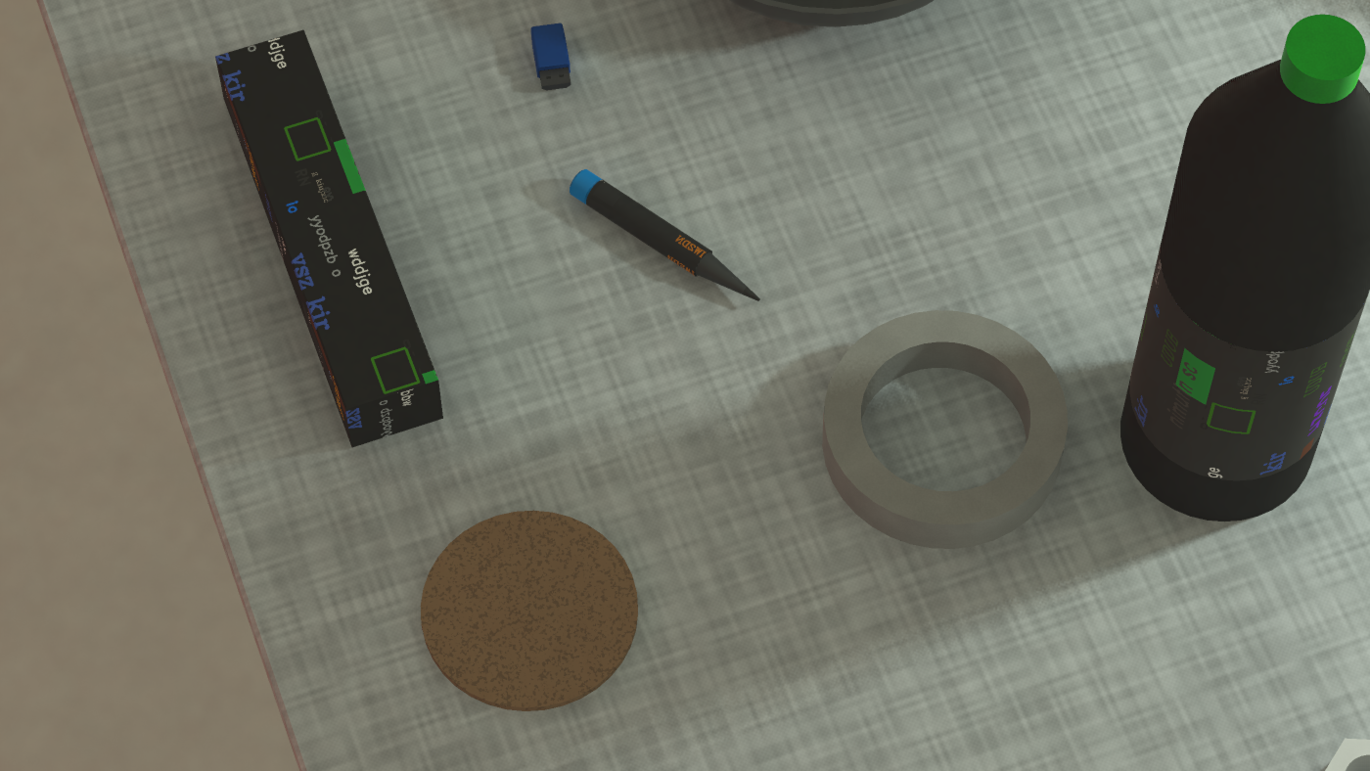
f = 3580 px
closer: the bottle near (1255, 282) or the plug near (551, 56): The bottle
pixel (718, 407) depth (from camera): 163 cm
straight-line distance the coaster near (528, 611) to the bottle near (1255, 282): 36 cm
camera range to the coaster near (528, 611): 157 cm
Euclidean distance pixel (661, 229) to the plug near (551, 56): 11 cm
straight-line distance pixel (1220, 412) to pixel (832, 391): 18 cm
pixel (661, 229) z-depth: 166 cm
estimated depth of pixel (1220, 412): 151 cm
